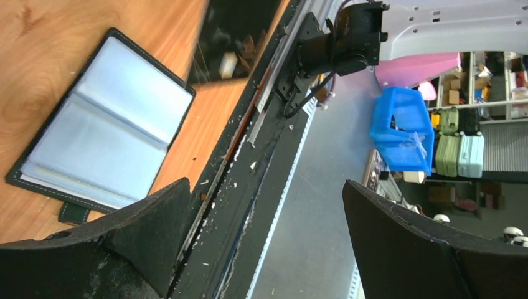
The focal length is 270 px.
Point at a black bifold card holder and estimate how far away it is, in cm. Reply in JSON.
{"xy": [90, 160], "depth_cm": 22.8}
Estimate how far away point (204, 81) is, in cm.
33.1
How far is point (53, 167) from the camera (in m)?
0.209
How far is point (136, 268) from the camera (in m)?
0.087
